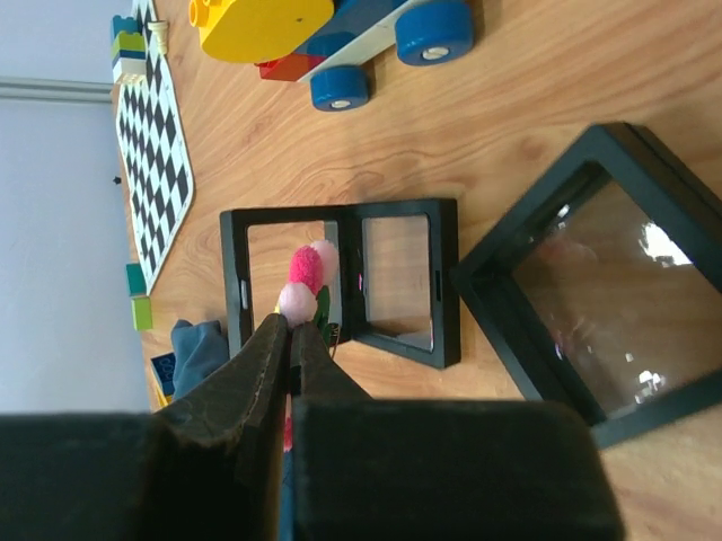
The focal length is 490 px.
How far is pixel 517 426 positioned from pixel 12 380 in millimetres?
980

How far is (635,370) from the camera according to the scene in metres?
0.147

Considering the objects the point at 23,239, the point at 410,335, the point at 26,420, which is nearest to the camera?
the point at 26,420

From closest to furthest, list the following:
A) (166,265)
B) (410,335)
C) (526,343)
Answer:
(526,343) → (410,335) → (166,265)

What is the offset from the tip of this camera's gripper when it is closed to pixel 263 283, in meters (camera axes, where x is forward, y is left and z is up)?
(0.215, 0.053, 0.007)

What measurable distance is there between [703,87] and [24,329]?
95.8cm

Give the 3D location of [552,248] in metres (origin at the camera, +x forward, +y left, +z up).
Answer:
(0.164, -0.061, 0.007)

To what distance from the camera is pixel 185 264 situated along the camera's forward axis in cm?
54.4

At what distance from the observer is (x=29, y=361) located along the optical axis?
0.792 m

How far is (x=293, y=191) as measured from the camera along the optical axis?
1.005 ft

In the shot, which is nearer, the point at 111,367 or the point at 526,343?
the point at 526,343

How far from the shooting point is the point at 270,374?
9.4 cm

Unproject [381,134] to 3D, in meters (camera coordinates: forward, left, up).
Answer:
(0.230, -0.009, 0.064)

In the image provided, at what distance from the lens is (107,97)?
2.887 feet

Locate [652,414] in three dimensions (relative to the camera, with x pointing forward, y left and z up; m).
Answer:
(0.128, -0.072, -0.036)

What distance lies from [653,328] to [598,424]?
0.031m

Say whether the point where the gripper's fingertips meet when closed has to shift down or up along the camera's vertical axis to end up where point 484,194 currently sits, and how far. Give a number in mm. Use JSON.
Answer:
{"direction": "up", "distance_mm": 45}

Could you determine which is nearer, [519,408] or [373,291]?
[519,408]

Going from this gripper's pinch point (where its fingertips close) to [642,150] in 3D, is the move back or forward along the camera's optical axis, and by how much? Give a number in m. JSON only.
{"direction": "back", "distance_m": 0.022}

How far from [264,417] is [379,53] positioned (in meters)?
0.195

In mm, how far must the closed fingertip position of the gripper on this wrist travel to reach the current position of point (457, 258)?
81

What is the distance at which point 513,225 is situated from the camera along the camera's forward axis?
0.151 m

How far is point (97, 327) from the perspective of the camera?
2.811ft

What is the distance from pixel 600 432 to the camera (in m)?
0.139

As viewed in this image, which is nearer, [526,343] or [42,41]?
[526,343]

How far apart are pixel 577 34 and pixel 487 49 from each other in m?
0.033

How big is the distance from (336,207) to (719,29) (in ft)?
0.494
